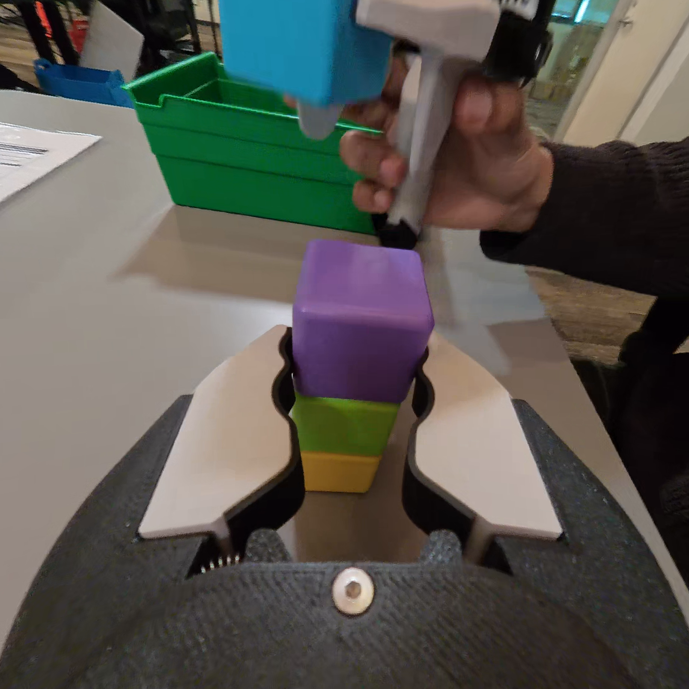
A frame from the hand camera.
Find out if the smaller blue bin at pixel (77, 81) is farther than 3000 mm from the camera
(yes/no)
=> No.
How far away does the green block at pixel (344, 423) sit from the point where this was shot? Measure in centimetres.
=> 13.4
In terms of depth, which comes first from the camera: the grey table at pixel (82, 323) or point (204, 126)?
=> grey table at pixel (82, 323)
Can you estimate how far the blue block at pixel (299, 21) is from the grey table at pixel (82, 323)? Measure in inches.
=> 9.7
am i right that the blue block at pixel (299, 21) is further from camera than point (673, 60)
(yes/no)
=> No.
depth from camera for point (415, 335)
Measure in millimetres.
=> 101
